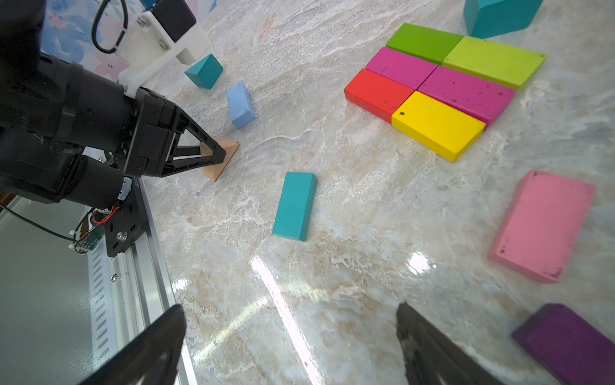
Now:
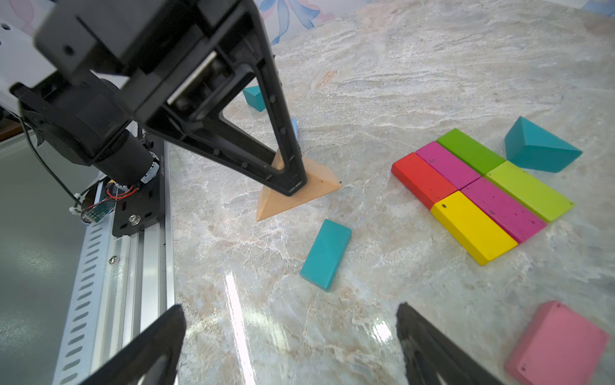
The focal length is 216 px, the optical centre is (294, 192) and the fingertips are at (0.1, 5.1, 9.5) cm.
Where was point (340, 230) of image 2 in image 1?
[302, 179]
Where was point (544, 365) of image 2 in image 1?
[525, 240]
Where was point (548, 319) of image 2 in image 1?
[525, 191]
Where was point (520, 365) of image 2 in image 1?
[499, 249]
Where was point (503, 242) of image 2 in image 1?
[469, 128]
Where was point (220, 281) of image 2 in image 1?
[208, 265]
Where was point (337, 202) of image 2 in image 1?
[298, 152]
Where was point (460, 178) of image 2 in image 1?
[415, 77]
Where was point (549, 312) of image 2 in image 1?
[526, 185]
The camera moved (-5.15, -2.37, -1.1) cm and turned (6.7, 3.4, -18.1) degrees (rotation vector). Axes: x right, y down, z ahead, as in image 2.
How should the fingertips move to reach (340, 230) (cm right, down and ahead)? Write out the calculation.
Match in image 1: (302, 179)
Lens distortion: small
Corrected for the turn = (302, 179) rotated by (-6.7, -3.4, 18.1) degrees = (289, 205)
Shift in x = 289 - 340 = -51 px
Pixels from centre = 289 - 294 = -5 px
Depth = (focal length * move right - pixels from centre * move ahead) / shift = (216 * (-5.15) - (-5) * (-1.1)) / (-51) = (-1112.4 - 5.5) / (-51) = -1117.9 / (-51) = 21.9 cm
Right of the camera ~ 4.7 cm
Down from the camera ~ 3.6 cm
Offset = (right, down, depth) - fingertips = (4.7, 3.6, 21.9) - (0.1, 5.1, 9.5) = (4.6, -1.5, 12.4) cm
Between the fingers? no
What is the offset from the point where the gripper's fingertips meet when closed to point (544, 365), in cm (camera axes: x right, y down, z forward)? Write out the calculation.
Match in image 1: (525, 240)
Lens distortion: small
Corrected for the turn = (525, 240) rotated by (-6.7, -3.4, 18.1) degrees = (481, 331)
Shift in x = 481 - 544 = -63 px
Pixels from centre = 481 - 294 = 187 px
Depth = (focal length * move right - pixels from centre * move ahead) / shift = (216 * (-5.15) - 187 * (-1.1)) / (-63) = (-1112.4 - (-205.7)) / (-63) = -906.7 / (-63) = 14.4 cm
Right of the camera ~ 16.7 cm
Down from the camera ~ 10.7 cm
Offset = (right, down, depth) - fingertips = (16.7, 10.7, 14.4) - (0.1, 5.1, 9.5) = (16.6, 5.6, 4.9) cm
Between the fingers? no
